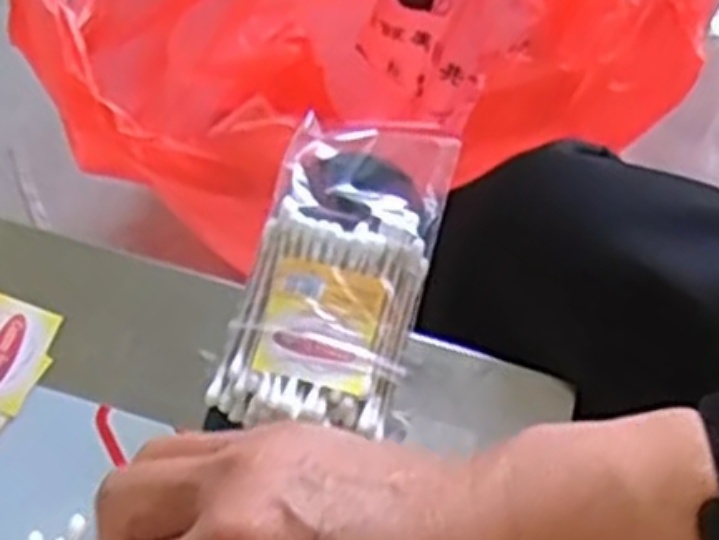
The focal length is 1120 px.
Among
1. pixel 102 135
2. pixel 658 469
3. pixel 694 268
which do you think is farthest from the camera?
pixel 102 135

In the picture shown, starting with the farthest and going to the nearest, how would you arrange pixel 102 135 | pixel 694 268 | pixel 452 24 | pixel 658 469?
1. pixel 452 24
2. pixel 102 135
3. pixel 694 268
4. pixel 658 469

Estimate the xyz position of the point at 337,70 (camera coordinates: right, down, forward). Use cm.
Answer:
(-1.9, -17.3, 97.4)

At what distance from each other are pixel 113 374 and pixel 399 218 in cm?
11.7

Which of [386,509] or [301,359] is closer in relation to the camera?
[386,509]

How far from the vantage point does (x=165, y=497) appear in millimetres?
323

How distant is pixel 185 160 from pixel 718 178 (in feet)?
1.15

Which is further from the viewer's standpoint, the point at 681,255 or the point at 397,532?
the point at 681,255

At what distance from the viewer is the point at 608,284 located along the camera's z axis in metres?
0.40

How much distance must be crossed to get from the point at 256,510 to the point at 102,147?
384 millimetres

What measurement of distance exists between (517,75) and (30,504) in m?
0.42

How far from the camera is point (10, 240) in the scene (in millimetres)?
408

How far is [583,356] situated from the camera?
1.327 ft

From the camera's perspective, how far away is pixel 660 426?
0.31 metres

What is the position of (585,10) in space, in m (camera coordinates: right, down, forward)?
(0.144, -0.166, 0.721)

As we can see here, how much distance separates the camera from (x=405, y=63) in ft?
2.91

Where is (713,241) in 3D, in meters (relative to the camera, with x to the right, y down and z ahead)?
(0.119, -0.010, 0.382)

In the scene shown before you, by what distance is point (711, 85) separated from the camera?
68.8 centimetres

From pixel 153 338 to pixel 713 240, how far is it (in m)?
0.20

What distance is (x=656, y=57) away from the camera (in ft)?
2.08

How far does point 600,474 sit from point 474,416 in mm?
105

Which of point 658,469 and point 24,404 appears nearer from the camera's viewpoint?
point 658,469

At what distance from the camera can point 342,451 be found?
320mm
